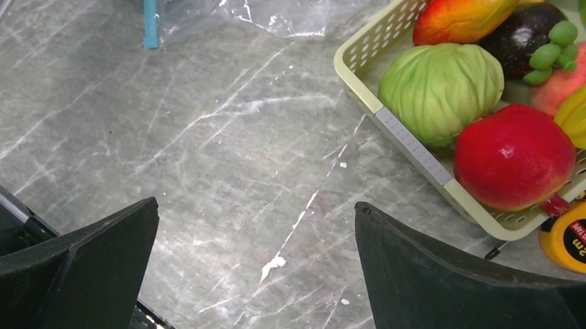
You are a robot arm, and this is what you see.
Which is closer to the manipulator's fingertips, the pale green basket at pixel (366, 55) or the glossy green toy cabbage?
A) the pale green basket B) the glossy green toy cabbage
B
is the gripper right of the red fruit at pixel (514, 153)
A) Yes B) No
B
fingertips to the red fruit at pixel (514, 153), forward component along the tool axis only?
A) 12.3 cm B) 7.1 cm
B
